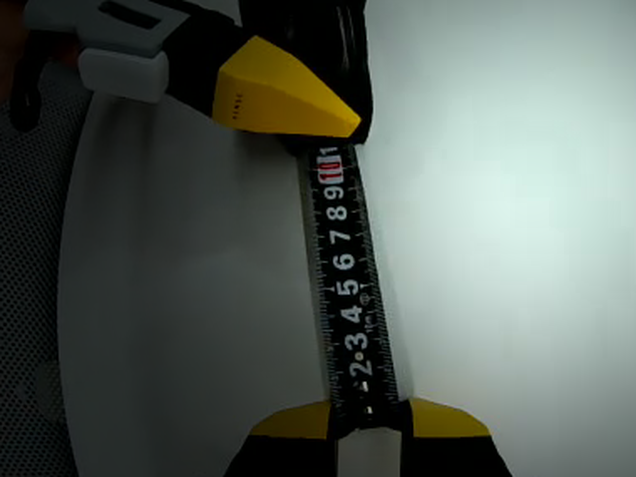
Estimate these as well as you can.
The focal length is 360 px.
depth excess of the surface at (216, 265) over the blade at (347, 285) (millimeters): 34
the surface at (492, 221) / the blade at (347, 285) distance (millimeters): 70
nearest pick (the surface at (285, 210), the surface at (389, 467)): surface at (389, 467)
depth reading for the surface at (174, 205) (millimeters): 167
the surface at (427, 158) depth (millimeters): 150
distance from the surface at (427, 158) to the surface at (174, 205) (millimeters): 123
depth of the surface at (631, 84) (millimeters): 142
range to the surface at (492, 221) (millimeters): 136
